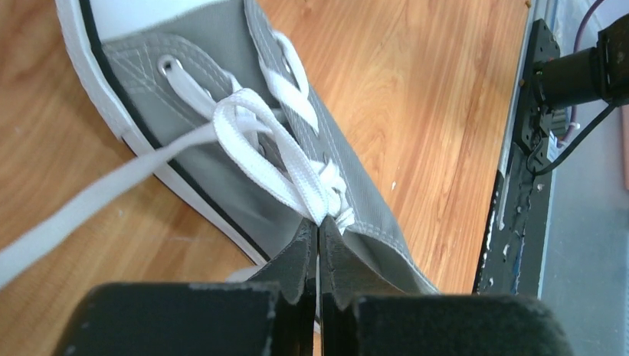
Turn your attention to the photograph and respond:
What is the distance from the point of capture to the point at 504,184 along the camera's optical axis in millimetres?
363

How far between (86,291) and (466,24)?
0.391 metres

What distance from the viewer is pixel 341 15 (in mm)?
246

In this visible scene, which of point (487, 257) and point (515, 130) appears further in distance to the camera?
point (515, 130)

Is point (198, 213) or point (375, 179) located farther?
point (375, 179)

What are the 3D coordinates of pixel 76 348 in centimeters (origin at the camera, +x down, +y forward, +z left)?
(1.6, 3.1, 2.2)

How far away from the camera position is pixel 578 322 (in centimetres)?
43.9

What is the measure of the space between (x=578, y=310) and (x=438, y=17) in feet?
1.444

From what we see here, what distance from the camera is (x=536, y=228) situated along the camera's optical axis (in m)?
0.393

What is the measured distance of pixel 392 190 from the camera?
0.855ft

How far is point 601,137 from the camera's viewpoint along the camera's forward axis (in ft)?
1.861

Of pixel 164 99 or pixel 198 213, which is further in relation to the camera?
pixel 198 213

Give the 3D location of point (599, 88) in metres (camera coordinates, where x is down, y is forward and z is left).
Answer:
(-0.100, 0.359, -0.318)

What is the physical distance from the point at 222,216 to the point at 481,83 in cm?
31.9

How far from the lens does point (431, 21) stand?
1.023 ft

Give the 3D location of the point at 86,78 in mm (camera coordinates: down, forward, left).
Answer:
(-40, 136, 92)

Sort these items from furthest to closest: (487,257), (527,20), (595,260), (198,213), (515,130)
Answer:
(595,260), (527,20), (515,130), (487,257), (198,213)

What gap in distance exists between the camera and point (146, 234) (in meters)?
0.162

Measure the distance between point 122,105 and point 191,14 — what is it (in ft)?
0.154

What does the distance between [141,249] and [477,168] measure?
30.8cm

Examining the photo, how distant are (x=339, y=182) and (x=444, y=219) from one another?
17.9 cm

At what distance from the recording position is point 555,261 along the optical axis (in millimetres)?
415

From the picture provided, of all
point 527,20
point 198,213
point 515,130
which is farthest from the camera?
point 527,20
